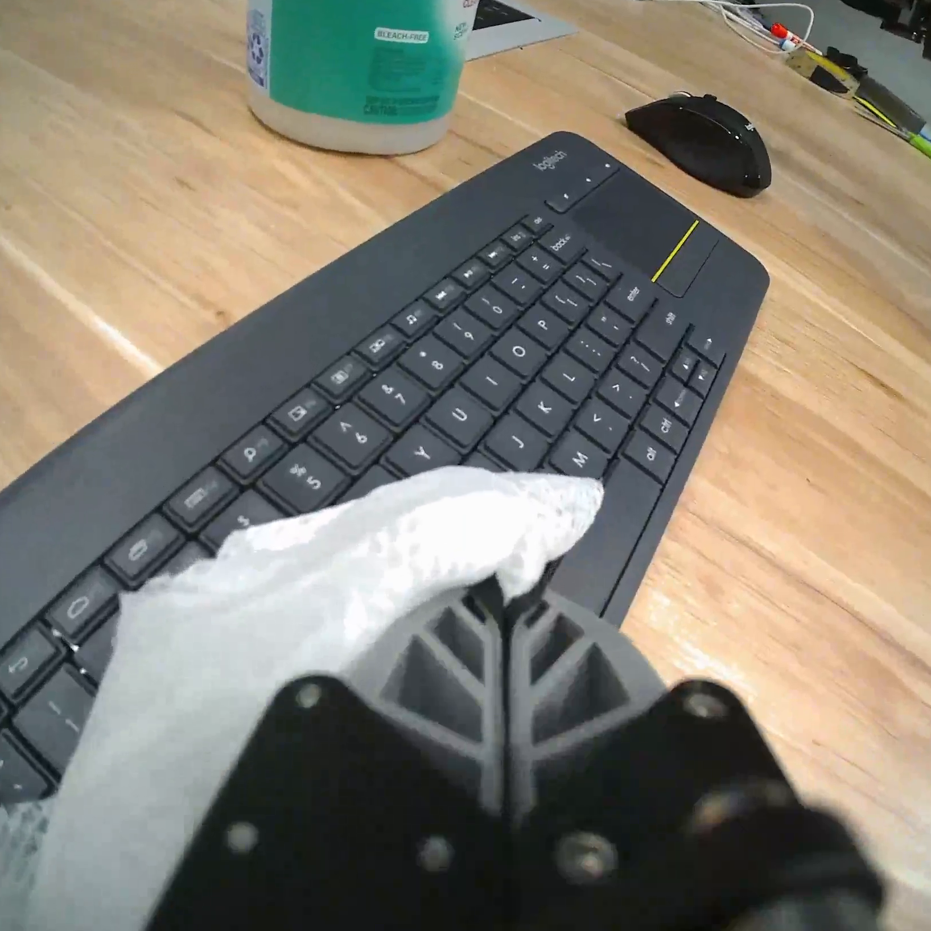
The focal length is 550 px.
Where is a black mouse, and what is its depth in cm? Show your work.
Location: (701, 134)
Edge pixels: (651, 103), (770, 180)
Size in the image = sqrt((770 - 651)^2 + (180 - 103)^2) = 142 px
Physical size ≈ 9.4 cm
Distance from the camera = focal length * physical size / size in the image = 550 * 9.4 / 142 = 36.4 cm
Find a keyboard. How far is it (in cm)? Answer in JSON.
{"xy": [554, 321], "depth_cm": 19.8}
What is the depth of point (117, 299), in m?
0.172
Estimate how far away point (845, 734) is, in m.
0.157
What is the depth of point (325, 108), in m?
0.233
